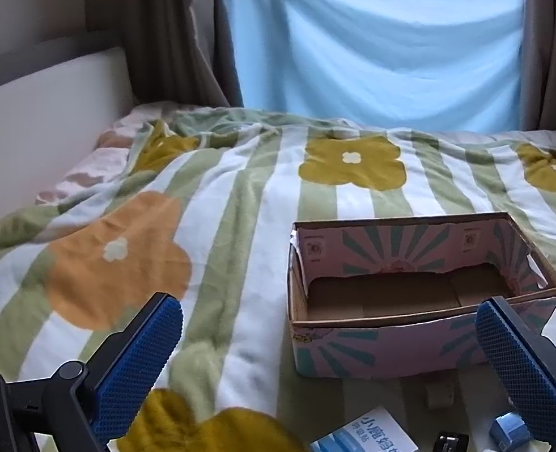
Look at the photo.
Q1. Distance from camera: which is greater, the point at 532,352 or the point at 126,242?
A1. The point at 126,242

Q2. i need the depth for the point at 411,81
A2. 109.5 centimeters

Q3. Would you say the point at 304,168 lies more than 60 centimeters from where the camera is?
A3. Yes

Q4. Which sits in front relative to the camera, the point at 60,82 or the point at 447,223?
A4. The point at 447,223

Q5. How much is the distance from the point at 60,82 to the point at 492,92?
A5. 139.5 centimeters

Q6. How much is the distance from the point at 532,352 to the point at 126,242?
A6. 55.7 centimeters

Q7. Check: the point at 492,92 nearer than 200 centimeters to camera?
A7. Yes

